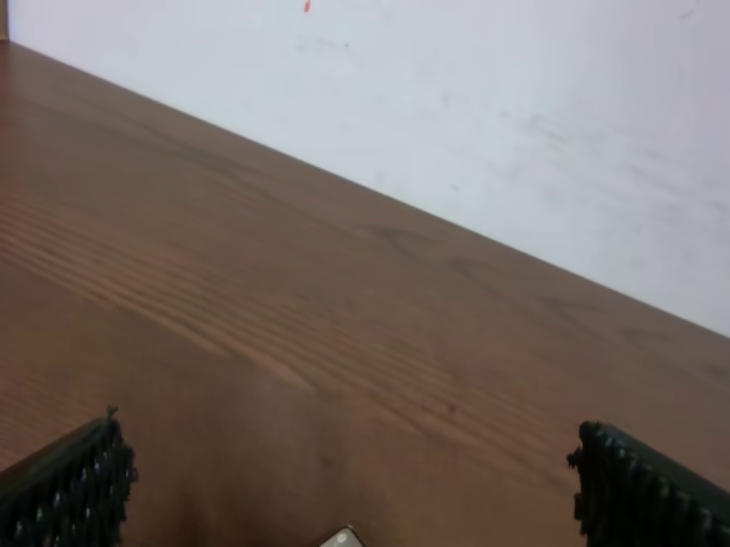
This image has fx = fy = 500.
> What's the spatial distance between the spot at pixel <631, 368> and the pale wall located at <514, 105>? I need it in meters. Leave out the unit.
0.300
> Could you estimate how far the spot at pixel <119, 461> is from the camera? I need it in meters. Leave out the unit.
0.090
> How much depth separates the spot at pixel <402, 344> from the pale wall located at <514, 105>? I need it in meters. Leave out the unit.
0.154
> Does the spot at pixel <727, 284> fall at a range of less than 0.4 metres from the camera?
No.
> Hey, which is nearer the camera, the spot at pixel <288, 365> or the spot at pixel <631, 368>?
spot at pixel <288, 365>
